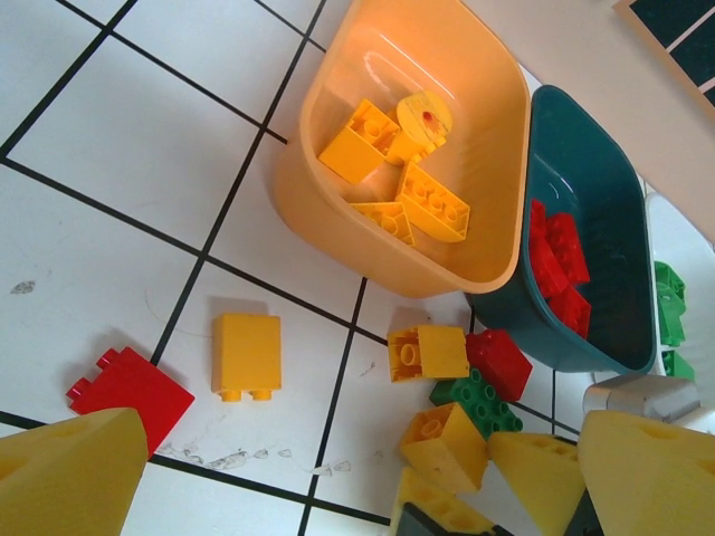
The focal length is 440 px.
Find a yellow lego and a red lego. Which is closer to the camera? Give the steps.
Yellow lego: pixel (247, 340), depth ~ 22.2 cm
Red lego: pixel (130, 382), depth ~ 18.8 cm
Compare the depths: 18.8 < 22.2
Closer to the camera: red lego
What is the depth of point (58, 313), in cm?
19.4
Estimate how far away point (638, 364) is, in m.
0.335
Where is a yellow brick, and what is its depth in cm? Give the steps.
Pixel: (422, 351)
Endpoints: (389, 355), (464, 349)
Size in pixels = sqrt((464 - 389)**2 + (355 - 349)**2) = 75 px
Actual size ~ 4.8 cm
Distance from the camera = focal length * actual size / size in pixels = 440 * 4.8 / 75 = 28.2 cm
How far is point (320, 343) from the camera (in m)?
0.261
